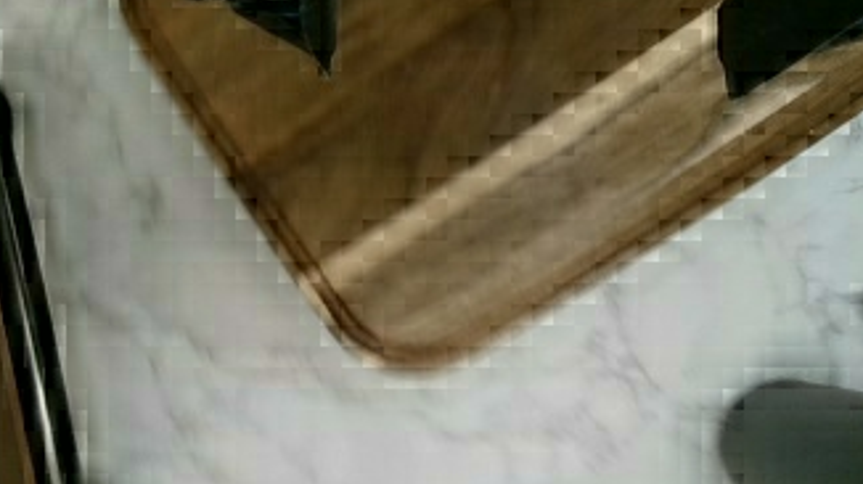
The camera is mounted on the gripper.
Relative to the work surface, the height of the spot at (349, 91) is 1.7 cm.
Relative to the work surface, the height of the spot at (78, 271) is 0.0 cm.
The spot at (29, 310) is 8.4 cm above the work surface.
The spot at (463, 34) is 1.8 cm above the work surface.
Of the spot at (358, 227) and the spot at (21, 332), the spot at (21, 332) is higher.
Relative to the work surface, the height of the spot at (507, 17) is 1.8 cm.
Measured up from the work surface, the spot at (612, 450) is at 0.0 cm.
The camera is 46.4 cm above the work surface.
